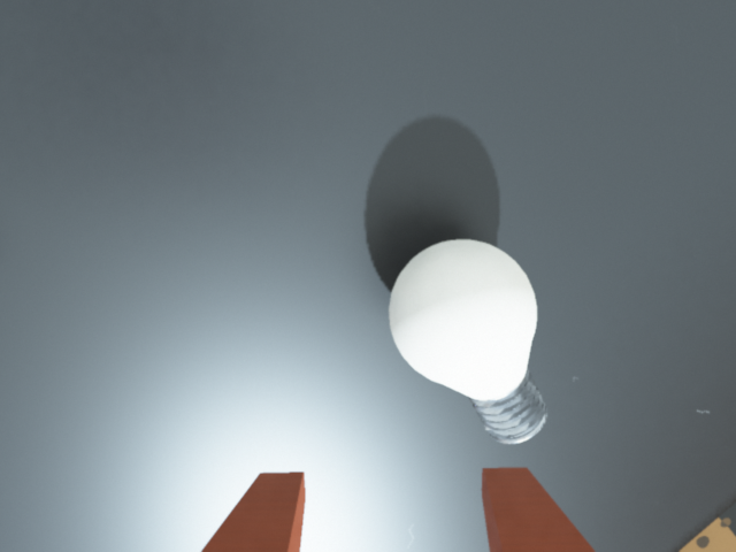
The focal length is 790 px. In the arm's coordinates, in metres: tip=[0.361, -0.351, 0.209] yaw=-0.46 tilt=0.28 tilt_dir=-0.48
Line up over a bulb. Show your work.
Bulb: pixel (472, 331)
Spot straight below the gripper: (271, 224)
Gap right in the image ~ 0.056 m
Gap up in the image ~ -0.026 m
Image right, in the arm's axes = (cos(yaw), sin(yaw)) = (cos(-0.46), sin(-0.46)) = (0.896, -0.444)
Image up, in the arm's axes = (-sin(yaw), cos(yaw)) = (0.444, 0.896)
Move = gap right * image right + gap up * image up = 0.056 * (0.896, -0.444) + (-0.026) * (0.444, 0.896) = (0.039, -0.048) m
Goal = tip + move = (0.361, -0.351) + (0.039, -0.048) = (0.400, -0.399) m
Length of the move = sqrt(0.039**2 + (-0.048)**2) = 0.062 m
Lined up before the move (within 0.02 m)? 0.062 >= 0.02, so no
